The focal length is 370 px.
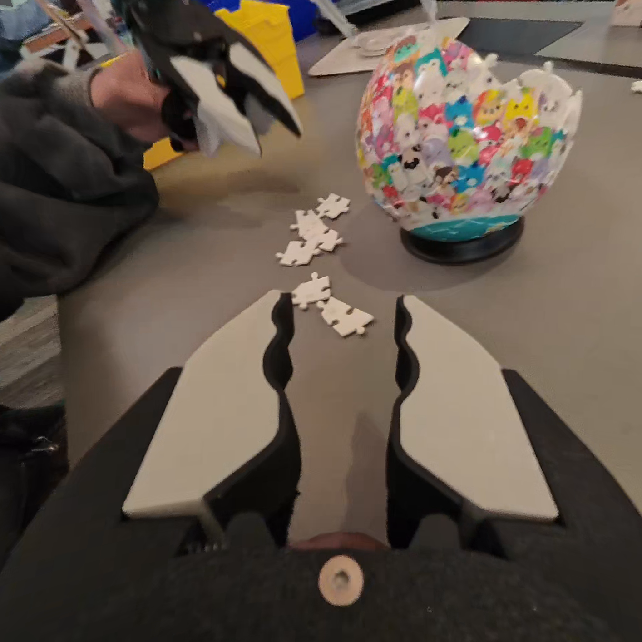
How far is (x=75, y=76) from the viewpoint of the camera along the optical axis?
0.345 metres

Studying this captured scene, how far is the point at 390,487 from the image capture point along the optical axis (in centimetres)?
7.6

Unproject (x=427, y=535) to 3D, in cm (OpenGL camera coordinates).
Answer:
(1.7, -3.4, -5.6)

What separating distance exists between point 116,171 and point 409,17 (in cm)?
60.8

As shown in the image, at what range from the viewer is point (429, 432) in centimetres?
7.3

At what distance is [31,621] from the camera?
0.050m

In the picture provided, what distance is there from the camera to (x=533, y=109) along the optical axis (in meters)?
0.172

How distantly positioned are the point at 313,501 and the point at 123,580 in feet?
0.479

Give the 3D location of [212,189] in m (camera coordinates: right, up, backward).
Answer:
(-0.127, 0.158, -0.456)

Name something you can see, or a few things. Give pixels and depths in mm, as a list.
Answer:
- half-built puzzle ball (466, 137): 178 mm

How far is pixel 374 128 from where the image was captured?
20.6 cm

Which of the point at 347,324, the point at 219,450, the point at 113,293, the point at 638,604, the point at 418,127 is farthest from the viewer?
the point at 113,293

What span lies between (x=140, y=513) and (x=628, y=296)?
25.5 centimetres

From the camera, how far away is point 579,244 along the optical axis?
9.21 inches

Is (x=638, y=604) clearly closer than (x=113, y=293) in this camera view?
Yes

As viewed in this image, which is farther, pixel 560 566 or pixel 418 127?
pixel 418 127

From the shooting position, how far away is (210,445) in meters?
0.073

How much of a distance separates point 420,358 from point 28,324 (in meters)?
2.154
